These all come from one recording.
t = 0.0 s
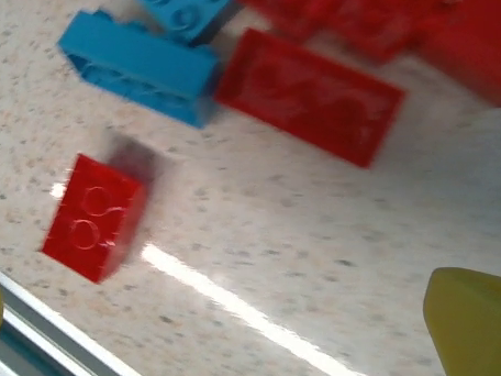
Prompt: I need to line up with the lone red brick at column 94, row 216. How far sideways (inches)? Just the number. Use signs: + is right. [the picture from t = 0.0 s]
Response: -1.9

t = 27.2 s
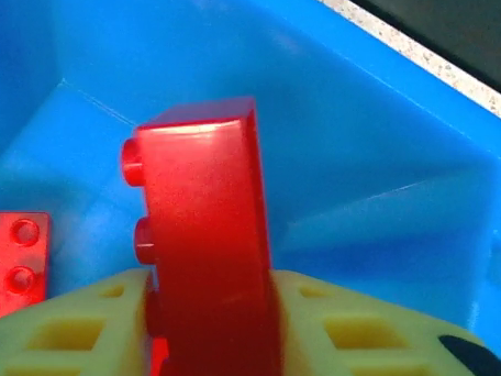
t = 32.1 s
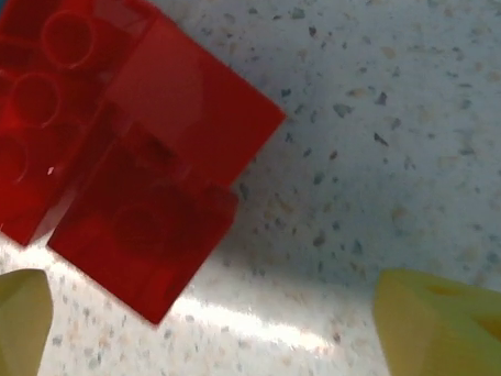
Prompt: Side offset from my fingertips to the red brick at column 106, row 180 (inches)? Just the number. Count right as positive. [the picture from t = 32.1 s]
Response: -0.9

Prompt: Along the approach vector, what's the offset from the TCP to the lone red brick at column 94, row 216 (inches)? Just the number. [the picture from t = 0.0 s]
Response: 3.1

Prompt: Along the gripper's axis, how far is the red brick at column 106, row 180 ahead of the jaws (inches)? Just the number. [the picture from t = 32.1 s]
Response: 0.5

